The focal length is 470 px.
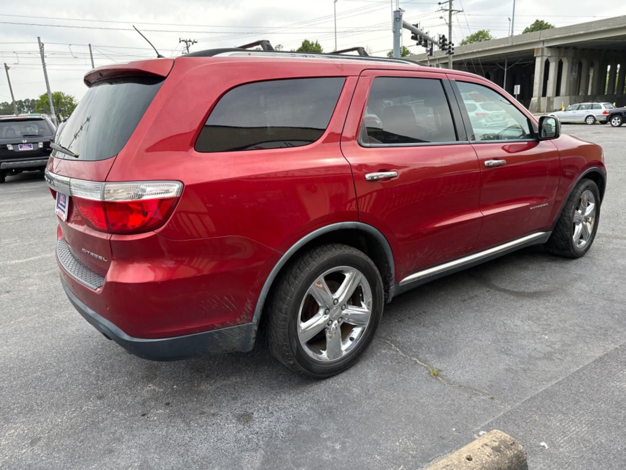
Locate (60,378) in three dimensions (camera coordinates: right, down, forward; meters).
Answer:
(-1.55, 0.88, 2.88)

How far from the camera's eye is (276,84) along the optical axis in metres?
2.51

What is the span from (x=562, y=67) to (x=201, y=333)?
180 feet

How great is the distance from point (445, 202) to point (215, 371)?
1.86 meters

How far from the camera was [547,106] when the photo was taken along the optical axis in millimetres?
47000

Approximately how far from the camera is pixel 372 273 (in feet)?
9.27

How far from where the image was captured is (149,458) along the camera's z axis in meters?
2.20

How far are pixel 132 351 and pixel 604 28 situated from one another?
48.0m

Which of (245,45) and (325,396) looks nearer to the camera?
(325,396)

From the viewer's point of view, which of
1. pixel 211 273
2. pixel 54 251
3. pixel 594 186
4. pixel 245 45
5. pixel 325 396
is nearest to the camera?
pixel 211 273

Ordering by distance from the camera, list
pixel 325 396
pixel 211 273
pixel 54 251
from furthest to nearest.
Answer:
pixel 54 251 > pixel 325 396 > pixel 211 273

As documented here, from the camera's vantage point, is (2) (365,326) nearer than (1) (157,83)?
No

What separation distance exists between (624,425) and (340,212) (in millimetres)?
1743

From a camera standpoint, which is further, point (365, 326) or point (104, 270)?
point (365, 326)

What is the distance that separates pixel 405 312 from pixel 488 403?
1.20 meters

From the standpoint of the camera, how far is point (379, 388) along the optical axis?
2664 mm

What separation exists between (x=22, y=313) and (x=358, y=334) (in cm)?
282

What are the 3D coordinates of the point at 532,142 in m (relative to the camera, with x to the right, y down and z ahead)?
(1.82, -0.76, 3.89)

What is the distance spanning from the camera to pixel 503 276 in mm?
4273

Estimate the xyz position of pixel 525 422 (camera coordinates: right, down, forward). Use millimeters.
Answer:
(1057, 929, 2338)

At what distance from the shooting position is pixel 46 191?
10625 mm

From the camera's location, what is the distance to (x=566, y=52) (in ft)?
154

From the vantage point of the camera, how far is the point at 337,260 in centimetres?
261
